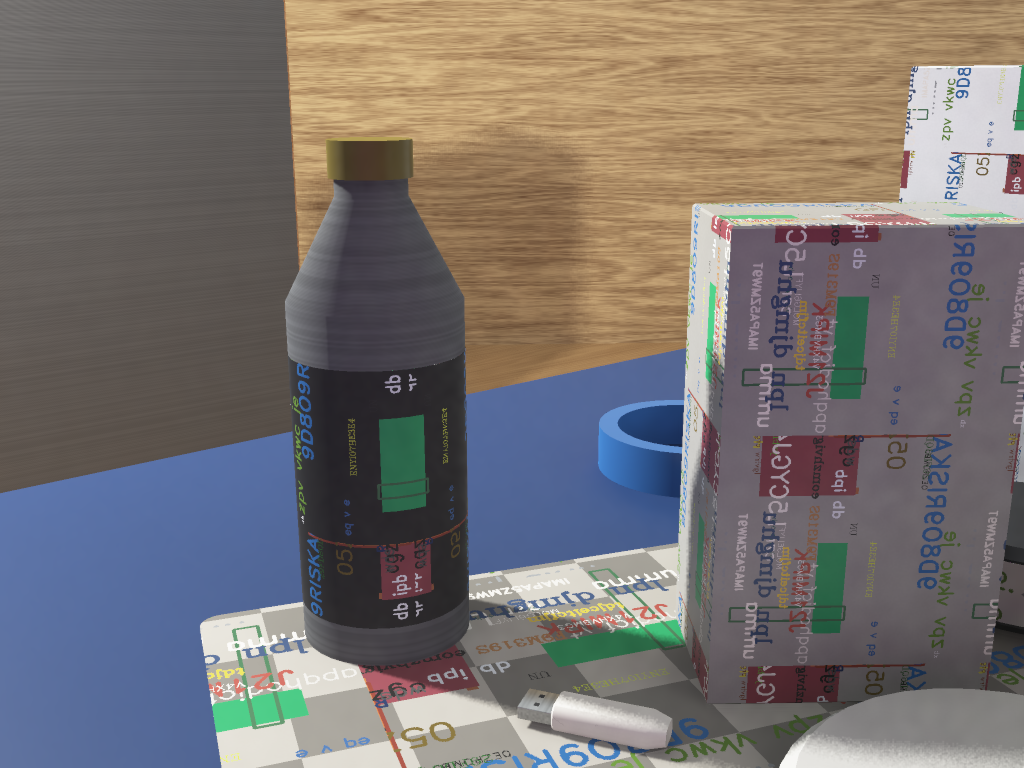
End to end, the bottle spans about 7 inches.
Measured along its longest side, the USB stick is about 2 inches.
